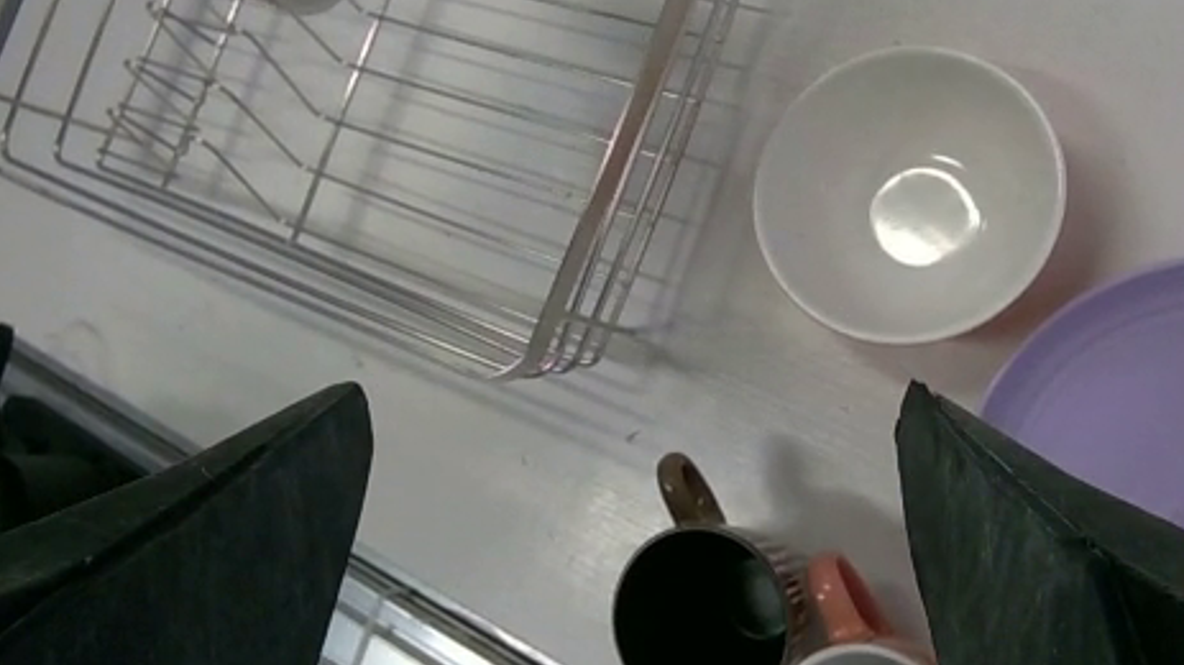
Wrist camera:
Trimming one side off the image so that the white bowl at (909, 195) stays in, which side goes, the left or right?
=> left
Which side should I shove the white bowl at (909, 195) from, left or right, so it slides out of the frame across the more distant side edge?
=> right
